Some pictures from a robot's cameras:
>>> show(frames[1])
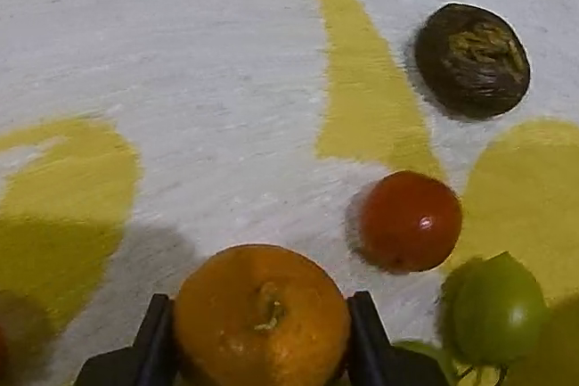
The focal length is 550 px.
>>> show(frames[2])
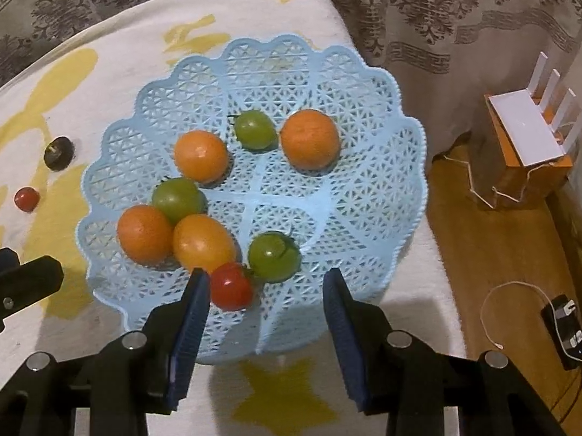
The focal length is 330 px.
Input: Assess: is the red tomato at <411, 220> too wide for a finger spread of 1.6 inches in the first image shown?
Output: No
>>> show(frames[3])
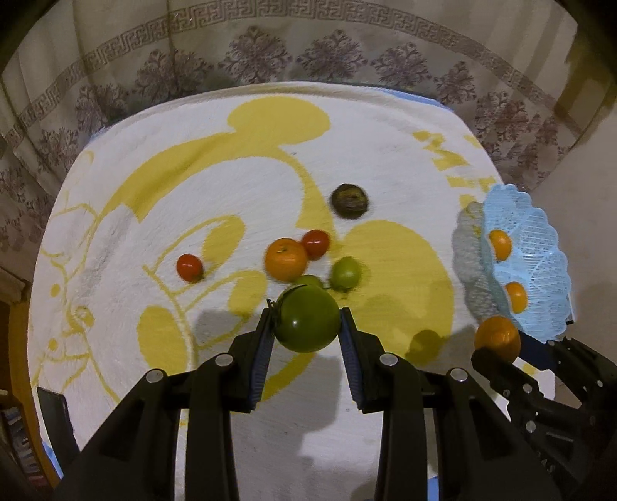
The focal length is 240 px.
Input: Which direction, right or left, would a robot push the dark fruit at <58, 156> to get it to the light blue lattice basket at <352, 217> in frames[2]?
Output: Right
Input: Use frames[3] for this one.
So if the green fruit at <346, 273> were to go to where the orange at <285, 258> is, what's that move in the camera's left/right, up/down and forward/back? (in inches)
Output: Left by 2.0 inches, then up by 0.5 inches, then back by 0.4 inches
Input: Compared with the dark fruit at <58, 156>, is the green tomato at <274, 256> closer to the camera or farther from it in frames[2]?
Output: Closer
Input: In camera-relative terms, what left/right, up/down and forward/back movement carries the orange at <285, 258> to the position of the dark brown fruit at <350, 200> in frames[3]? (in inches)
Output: Right by 2.4 inches, then up by 2.3 inches, then forward by 1.5 inches
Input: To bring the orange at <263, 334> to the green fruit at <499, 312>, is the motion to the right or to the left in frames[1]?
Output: Right
